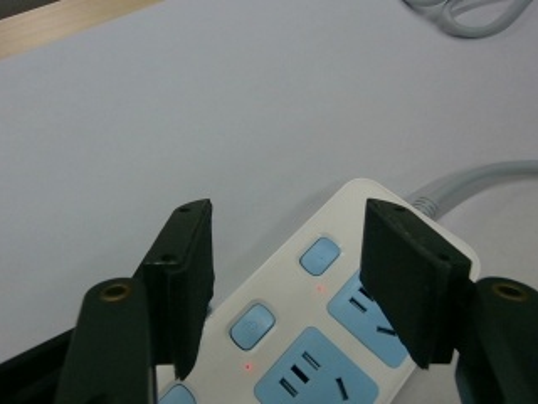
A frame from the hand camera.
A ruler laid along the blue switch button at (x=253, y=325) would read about 17 millimetres.
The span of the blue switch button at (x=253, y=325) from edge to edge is 11 millimetres.
